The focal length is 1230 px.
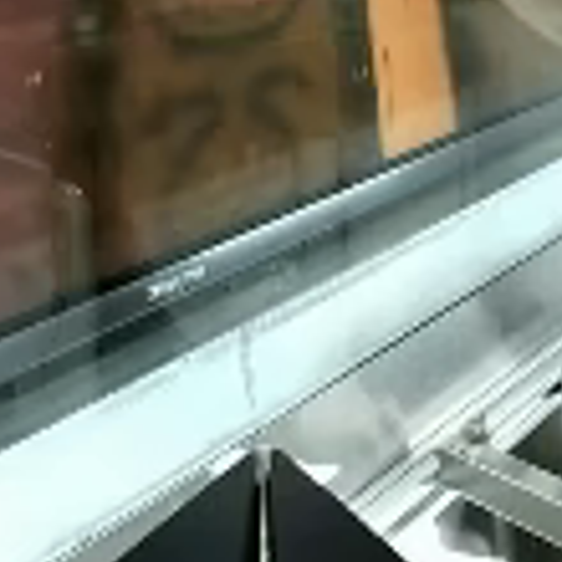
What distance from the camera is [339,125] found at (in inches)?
18.85

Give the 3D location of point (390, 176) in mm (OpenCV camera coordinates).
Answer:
(45, -43, 510)

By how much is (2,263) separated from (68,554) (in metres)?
0.090

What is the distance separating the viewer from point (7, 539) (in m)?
0.345

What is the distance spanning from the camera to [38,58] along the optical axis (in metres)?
0.353

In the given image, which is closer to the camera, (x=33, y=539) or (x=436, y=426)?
(x=33, y=539)

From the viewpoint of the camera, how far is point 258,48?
1.426 feet

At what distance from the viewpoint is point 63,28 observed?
1.181 ft

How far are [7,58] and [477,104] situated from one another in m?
0.278

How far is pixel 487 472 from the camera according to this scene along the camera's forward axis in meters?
0.496

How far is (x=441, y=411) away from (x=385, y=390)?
45 millimetres

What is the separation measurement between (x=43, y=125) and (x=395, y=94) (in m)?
0.194

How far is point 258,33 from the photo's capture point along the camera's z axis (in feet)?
1.423

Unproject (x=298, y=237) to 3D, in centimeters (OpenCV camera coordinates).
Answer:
(0.7, -1.6, 45.8)

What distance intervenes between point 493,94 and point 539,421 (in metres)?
0.156

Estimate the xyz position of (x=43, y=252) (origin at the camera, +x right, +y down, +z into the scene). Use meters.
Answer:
(-0.071, -0.008, 0.364)

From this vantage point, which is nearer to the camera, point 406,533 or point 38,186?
point 38,186

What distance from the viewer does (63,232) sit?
0.369 metres

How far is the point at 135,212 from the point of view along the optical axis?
1.286 feet

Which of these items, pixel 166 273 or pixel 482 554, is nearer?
pixel 166 273
